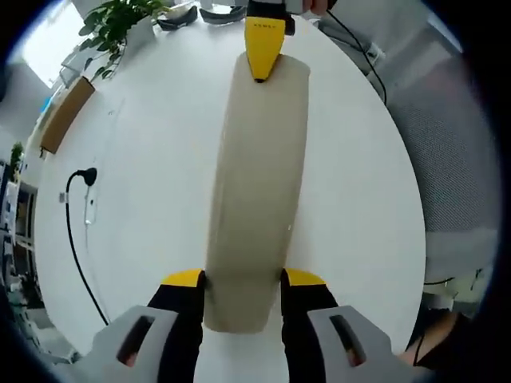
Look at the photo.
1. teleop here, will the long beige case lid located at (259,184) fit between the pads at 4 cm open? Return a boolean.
false
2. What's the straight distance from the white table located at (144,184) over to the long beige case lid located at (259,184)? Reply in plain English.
The straight-line distance between the white table located at (144,184) and the long beige case lid located at (259,184) is 19.3 cm.
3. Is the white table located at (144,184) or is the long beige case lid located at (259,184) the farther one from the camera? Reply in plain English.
For the white table located at (144,184) versus the long beige case lid located at (259,184), the deeper object is the white table.
